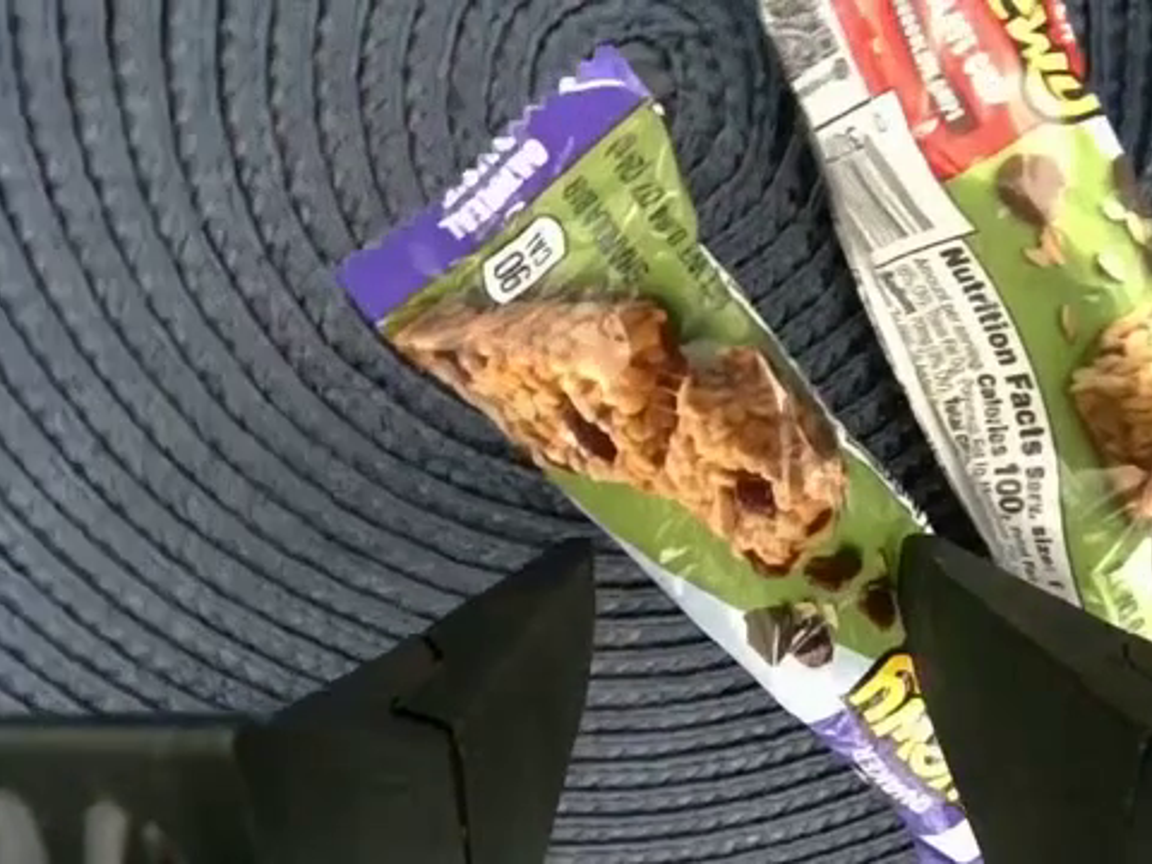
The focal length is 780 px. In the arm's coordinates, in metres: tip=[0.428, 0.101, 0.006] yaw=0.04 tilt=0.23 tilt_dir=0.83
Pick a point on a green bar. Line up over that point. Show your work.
Green bar: pixel (678, 457)
Spot straight below the gripper: (753, 575)
Error right in the picture ≈ -0.012 m
Error up in the picture ≈ 0.020 m
Picture right, in the arm's axes = (cos(yaw), sin(yaw)) = (cos(0.04), sin(0.04)) = (0.999, 0.040)
Picture up, in the arm's axes = (-sin(yaw), cos(yaw)) = (-0.040, 0.999)
Move = error right × picture right + error up × picture up = -0.012 × (0.999, 0.040) + 0.020 × (-0.040, 0.999) = (-0.013, 0.019) m
New position = tip + move = (0.428, 0.101) + (-0.013, 0.019) = (0.415, 0.120) m
Distance to move = √((-0.013)² + 0.019²) = 0.023 m
Lined up before the move (within 0.02 m)? 0.023 ≥ 0.02, so no
